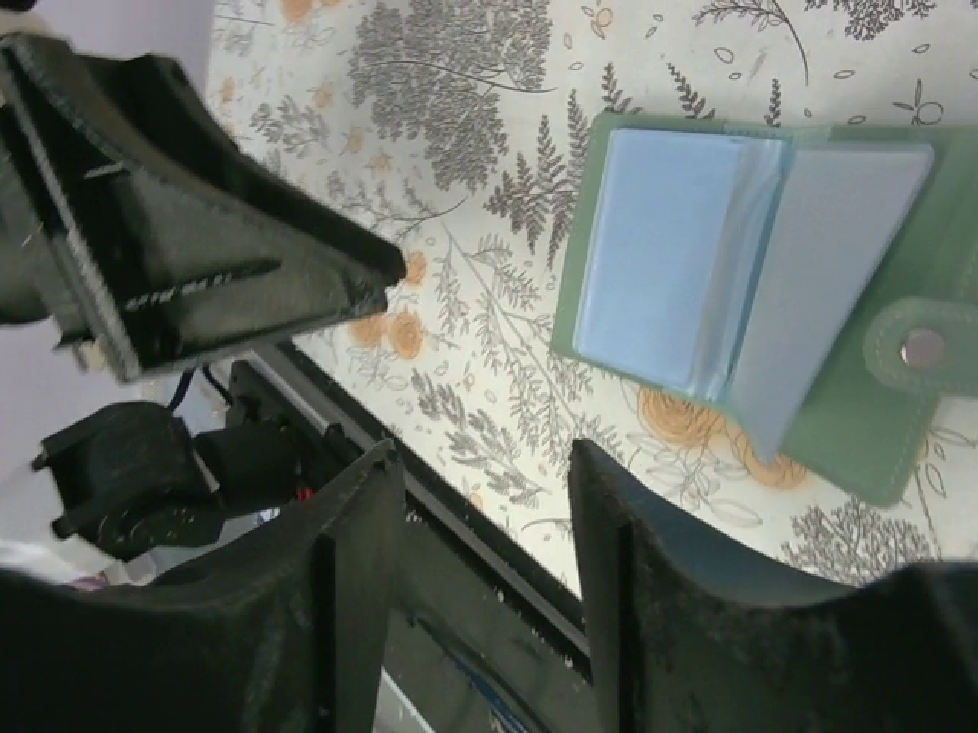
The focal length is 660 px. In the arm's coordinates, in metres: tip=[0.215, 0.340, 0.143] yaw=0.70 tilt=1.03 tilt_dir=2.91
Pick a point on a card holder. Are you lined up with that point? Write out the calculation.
Card holder: pixel (781, 260)
Where the gripper would land if it went straight down: (733, 393)
Error right in the image ≈ 0.017 m
Error up in the image ≈ 0.047 m
Image right, in the arm's axes = (cos(yaw), sin(yaw)) = (cos(0.70), sin(0.70)) = (0.765, 0.644)
Image up, in the arm's axes = (-sin(yaw), cos(yaw)) = (-0.644, 0.765)
Move = error right × image right + error up × image up = 0.017 × (0.765, 0.644) + 0.047 × (-0.644, 0.765) = (-0.017, 0.047) m
Goal = tip + move = (0.215, 0.340) + (-0.017, 0.047) = (0.198, 0.387) m
Length of the move = √((-0.017)² + 0.047²) = 0.050 m
Lined up (within 0.02 m)? 0.050 ≥ 0.02, so no
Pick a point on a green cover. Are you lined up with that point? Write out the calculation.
Green cover: pixel (858, 428)
Where the gripper would land if it went straight down: (733, 393)
Error right in the image ≈ 0.048 m
Error up in the image ≈ -0.002 m
Image right, in the arm's axes = (cos(yaw), sin(yaw)) = (cos(0.70), sin(0.70)) = (0.765, 0.644)
Image up, in the arm's axes = (-sin(yaw), cos(yaw)) = (-0.644, 0.765)
Move = error right × image right + error up × image up = 0.048 × (0.765, 0.644) + (-0.002) × (-0.644, 0.765) = (0.038, 0.029) m
Goal = tip + move = (0.215, 0.340) + (0.038, 0.029) = (0.253, 0.369) m
Length of the move = √(0.038² + 0.029²) = 0.048 m
Lined up (within 0.02 m)? 0.048 ≥ 0.02, so no
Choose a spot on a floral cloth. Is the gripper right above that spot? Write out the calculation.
Floral cloth: pixel (417, 106)
Where the gripper would land if it went straight down: (733, 393)
Error right in the image ≈ -0.184 m
Error up in the image ≈ 0.138 m
Image right, in the arm's axes = (cos(yaw), sin(yaw)) = (cos(0.70), sin(0.70)) = (0.765, 0.644)
Image up, in the arm's axes = (-sin(yaw), cos(yaw)) = (-0.644, 0.765)
Move = error right × image right + error up × image up = -0.184 × (0.765, 0.644) + 0.138 × (-0.644, 0.765) = (-0.230, -0.013) m
Goal = tip + move = (0.215, 0.340) + (-0.230, -0.013) = (-0.015, 0.327) m
Length of the move = √((-0.230)² + (-0.013)²) = 0.230 m
Lined up (within 0.02 m)? 0.230 ≥ 0.02, so no
